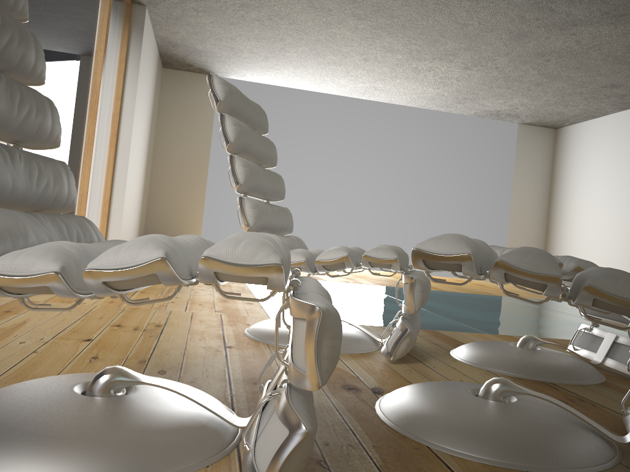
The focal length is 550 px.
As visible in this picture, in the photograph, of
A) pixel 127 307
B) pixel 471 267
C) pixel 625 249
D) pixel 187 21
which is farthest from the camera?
pixel 625 249

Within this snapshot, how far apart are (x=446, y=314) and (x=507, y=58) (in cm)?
341

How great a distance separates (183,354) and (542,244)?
308 inches

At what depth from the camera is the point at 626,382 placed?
6.30 feet

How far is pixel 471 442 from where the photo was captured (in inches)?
42.8

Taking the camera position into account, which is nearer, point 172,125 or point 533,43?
point 533,43

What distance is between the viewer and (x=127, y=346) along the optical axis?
1.69 m

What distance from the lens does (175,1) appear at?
200 inches

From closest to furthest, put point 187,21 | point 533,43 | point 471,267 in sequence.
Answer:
point 471,267 → point 533,43 → point 187,21

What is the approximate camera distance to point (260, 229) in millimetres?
2077

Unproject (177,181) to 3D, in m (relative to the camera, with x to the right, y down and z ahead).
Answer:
(-1.85, -0.51, 7.35)

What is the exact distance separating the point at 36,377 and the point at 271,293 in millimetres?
760

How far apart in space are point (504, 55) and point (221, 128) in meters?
4.39

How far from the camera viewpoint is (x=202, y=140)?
7.41 meters

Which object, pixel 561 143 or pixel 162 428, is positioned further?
pixel 561 143

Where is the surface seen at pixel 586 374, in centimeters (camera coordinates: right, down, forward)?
(93, 53, 187)

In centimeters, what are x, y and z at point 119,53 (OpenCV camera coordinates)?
(-178, -152, 497)

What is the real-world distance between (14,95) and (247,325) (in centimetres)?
142

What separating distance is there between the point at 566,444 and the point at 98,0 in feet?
13.3

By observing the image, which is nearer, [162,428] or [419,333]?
[162,428]

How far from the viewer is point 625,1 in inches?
166

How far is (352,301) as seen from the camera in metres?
3.59

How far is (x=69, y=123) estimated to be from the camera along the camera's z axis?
351 centimetres
